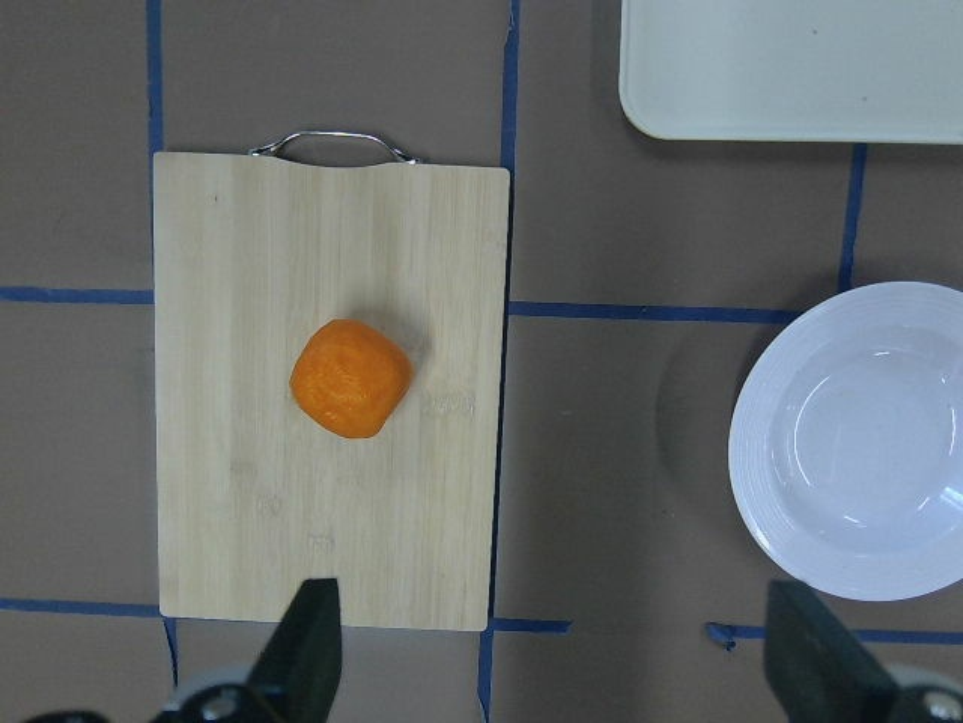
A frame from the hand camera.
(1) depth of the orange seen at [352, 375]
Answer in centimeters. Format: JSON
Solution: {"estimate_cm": 42.9}
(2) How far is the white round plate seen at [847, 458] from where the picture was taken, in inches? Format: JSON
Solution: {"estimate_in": 19.8}
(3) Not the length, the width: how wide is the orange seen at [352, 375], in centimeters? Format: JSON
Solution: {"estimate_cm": 6.7}
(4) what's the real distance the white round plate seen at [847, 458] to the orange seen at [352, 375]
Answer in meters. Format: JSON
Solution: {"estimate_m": 0.357}
